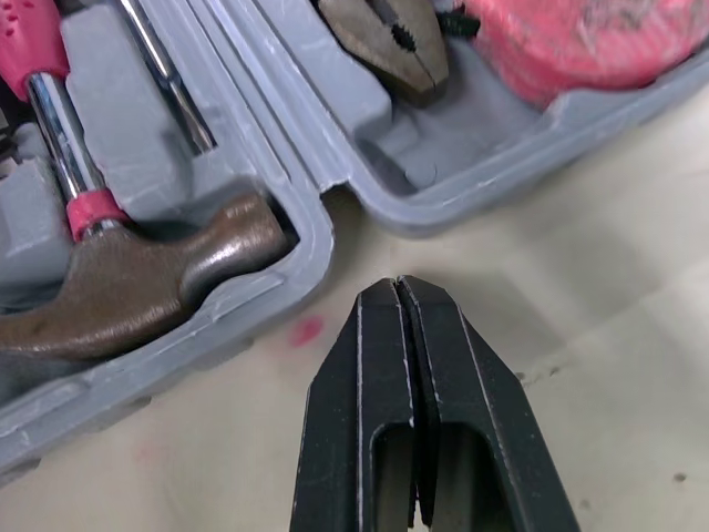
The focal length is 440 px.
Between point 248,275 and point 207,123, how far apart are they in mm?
45

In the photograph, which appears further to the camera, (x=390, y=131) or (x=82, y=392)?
(x=390, y=131)

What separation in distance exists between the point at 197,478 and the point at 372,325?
59 millimetres

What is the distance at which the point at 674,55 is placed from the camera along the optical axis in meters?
0.099

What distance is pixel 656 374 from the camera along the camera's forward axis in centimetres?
10.2

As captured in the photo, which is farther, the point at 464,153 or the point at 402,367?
the point at 464,153

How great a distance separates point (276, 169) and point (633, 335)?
95 mm

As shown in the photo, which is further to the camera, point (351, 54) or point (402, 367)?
point (351, 54)

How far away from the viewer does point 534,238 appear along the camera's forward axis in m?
0.112

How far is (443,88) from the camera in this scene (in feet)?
0.353

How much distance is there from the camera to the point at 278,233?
95 millimetres

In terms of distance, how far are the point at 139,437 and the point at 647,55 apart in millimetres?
148

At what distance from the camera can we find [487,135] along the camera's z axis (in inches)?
4.34

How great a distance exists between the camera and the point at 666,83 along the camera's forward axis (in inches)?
3.86

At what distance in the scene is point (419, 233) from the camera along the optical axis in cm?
9.5

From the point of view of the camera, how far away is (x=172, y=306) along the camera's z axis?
9.2 cm

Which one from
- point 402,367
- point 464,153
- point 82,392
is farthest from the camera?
point 464,153

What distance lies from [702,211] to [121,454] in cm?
16.0

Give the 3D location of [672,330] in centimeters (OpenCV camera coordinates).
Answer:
(7.9, 1.7, 10.6)

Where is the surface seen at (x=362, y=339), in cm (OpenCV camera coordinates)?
(0.2, 1.3, 7.3)

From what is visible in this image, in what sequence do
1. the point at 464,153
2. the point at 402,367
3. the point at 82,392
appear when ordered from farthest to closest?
the point at 464,153
the point at 82,392
the point at 402,367

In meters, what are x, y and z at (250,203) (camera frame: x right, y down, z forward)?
(-0.022, -0.013, 0.095)
